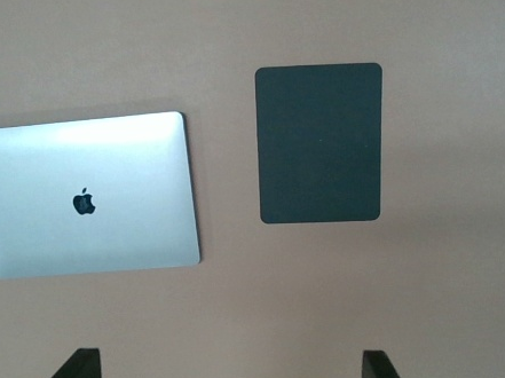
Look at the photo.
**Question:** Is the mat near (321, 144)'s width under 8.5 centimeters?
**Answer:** No

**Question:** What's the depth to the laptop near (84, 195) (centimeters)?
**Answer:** The laptop near (84, 195) sits about 61.1 centimeters away.

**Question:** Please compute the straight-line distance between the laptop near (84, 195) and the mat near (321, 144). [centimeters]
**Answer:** Roughly 33.1 centimeters in a straight line.

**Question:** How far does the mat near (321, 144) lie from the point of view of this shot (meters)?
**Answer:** Looks like 0.593 meters.

